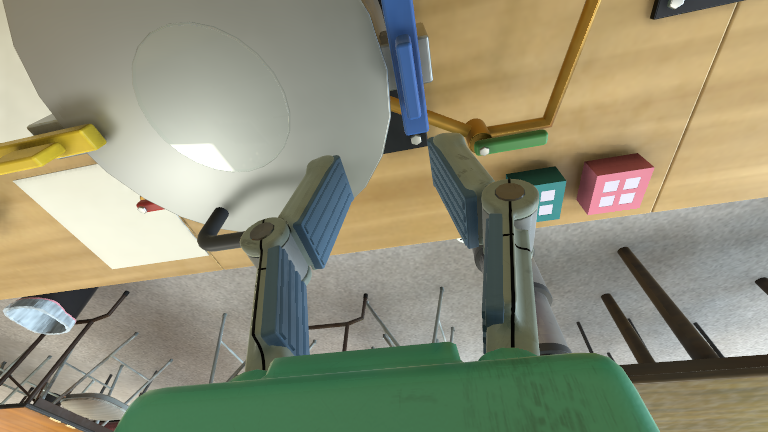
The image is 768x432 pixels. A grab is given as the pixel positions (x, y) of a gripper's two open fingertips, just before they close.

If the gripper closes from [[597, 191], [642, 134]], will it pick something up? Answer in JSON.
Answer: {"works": false, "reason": "finger_hits_object"}

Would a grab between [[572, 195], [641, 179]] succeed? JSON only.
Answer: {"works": true}

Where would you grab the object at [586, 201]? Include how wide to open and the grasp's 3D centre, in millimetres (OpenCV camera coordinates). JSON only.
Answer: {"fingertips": [[575, 206], [614, 153]], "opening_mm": 87, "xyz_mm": [282, -46, 432]}

